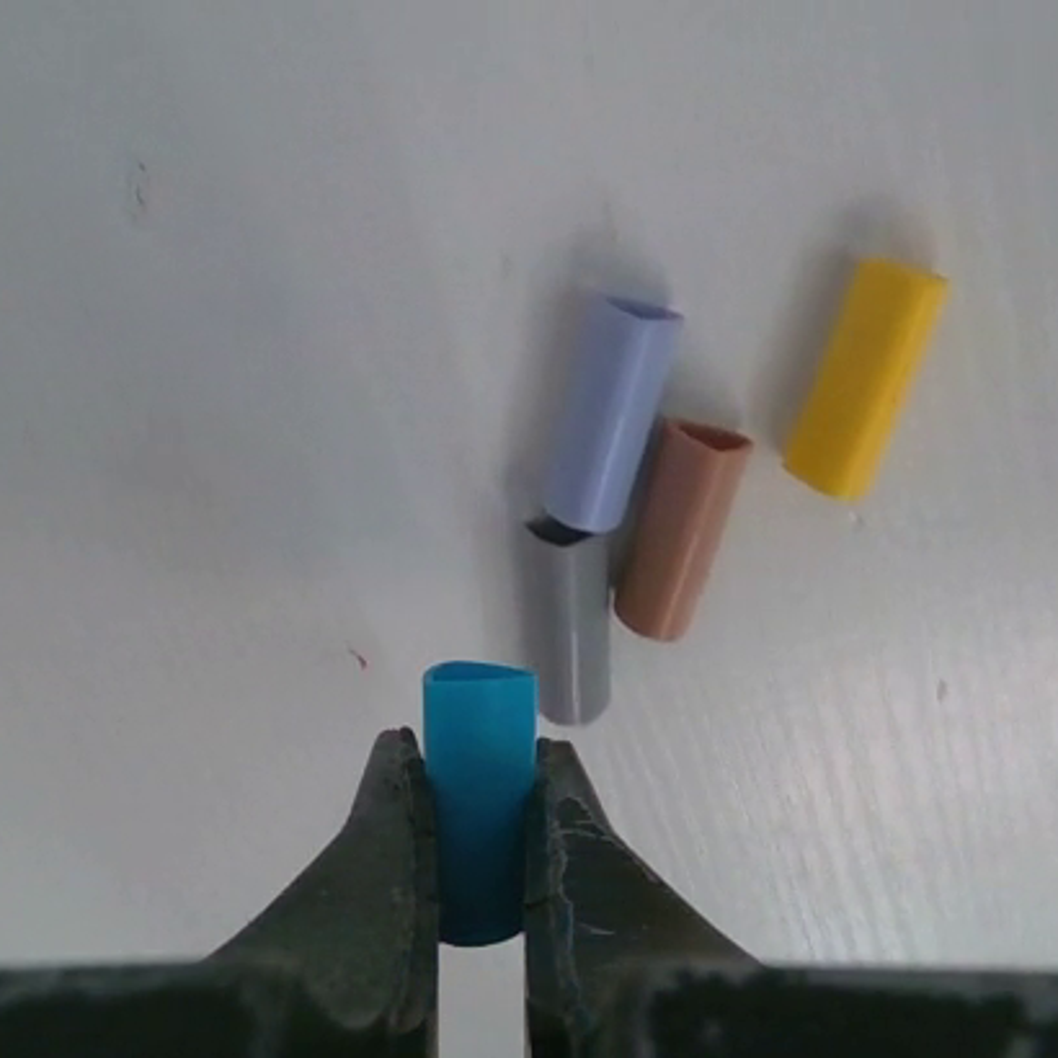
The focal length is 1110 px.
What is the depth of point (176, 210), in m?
0.144
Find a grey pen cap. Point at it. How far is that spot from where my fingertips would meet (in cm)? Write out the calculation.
Where the fingertips would meet: at (492, 756), depth: about 14.9 cm
Grey pen cap: at (568, 556), depth: about 15.5 cm
Forward = object depth - fingertip depth = 15.5 - 14.9 = 0.6 cm
Right of the fingertips: about 1.1 cm
Down from the fingertips: about -2.7 cm
Straight-line distance = sqrt(forward^2 + right^2 + down^2) = sqrt(0.6^2 + 1.1^2 + (-2.7)^2) = 3.0 cm
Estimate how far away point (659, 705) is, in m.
0.177
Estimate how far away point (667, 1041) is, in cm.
3.3
